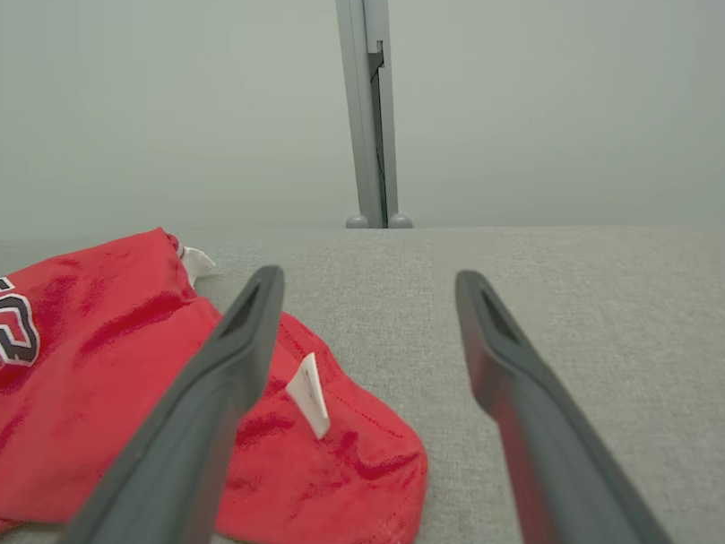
Not the pixel distance, the real one: how far is the spot at [386, 349] from the spot at [345, 35]? (in inches) Return JSON.
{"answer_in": 19.0}
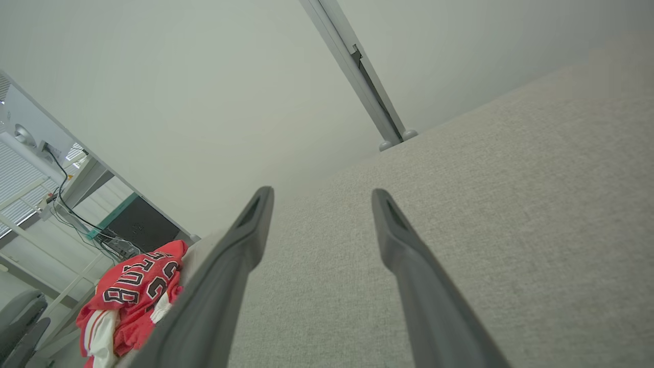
Not the pixel distance, the real one: how far is the spot at [204, 282] from the spot at [224, 271]? (in inches) Return JSON.
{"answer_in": 0.2}
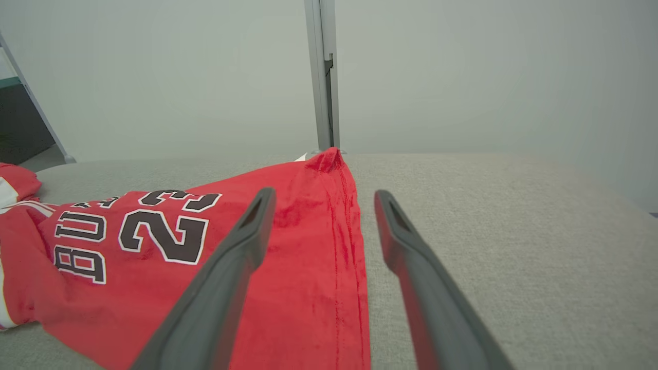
Not the pixel distance, the real one: how far is the spot at [531, 49] from the spot at [483, 255]? (in inches) Return JSON.
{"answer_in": 22.7}
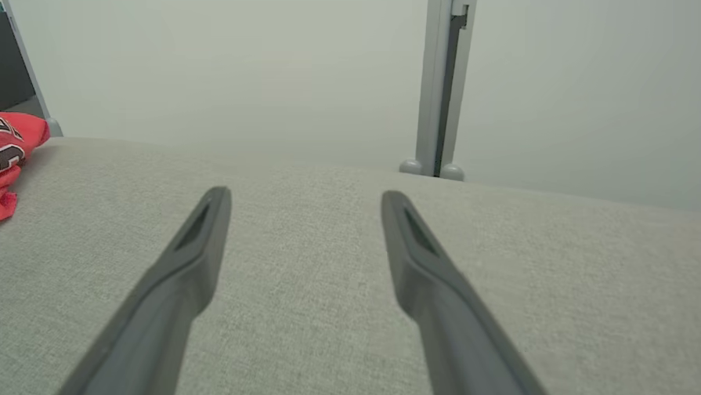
Not the pixel distance, the real one: how far is the spot at [160, 224] from the spot at [178, 58]? (in inches) Return JSON.
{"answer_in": 21.6}
